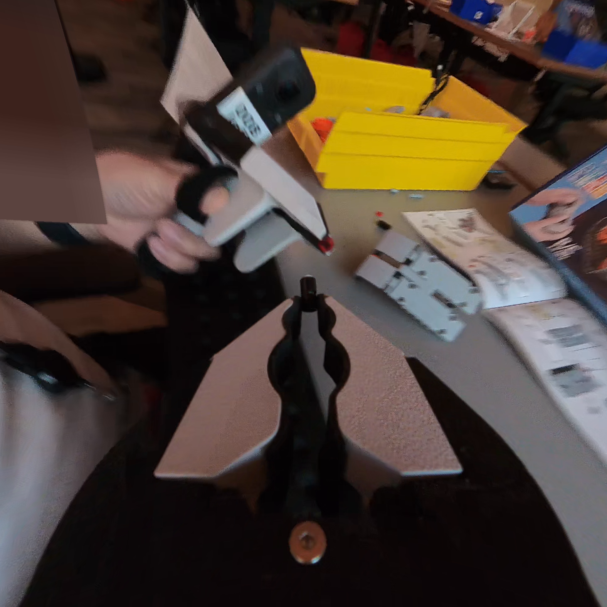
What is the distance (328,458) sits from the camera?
0.602 feet

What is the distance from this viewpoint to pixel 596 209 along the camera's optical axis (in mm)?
342

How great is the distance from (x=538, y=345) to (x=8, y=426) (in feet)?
1.323

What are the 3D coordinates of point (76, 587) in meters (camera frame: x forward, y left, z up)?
(0.046, 0.035, -0.044)

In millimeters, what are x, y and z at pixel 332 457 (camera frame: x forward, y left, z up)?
(184, -18, -96)

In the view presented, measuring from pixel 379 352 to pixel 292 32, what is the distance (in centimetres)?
533.1

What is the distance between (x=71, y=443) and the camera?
18.9 cm

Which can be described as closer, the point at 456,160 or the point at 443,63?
the point at 456,160

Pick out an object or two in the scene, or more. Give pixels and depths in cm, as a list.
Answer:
- open instruction booklet (479, 256): 36.5 cm
- bench (523, 416): 24.3 cm
- small dark peg (308, 288): 15.0 cm
- grey brick assembly (415, 280): 28.9 cm
- yellow bin (403, 144): 40.8 cm

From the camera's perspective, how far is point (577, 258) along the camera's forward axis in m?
0.335

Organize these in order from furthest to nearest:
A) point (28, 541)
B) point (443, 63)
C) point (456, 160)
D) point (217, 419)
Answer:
point (443, 63) > point (456, 160) > point (28, 541) > point (217, 419)

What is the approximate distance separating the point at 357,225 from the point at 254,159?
0.238 meters

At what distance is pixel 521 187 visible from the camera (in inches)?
21.61

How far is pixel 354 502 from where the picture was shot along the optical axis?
17.0 centimetres

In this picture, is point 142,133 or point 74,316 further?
point 142,133

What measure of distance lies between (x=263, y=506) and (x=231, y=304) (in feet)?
0.482

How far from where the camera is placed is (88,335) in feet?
1.207

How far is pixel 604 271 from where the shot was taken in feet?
1.030
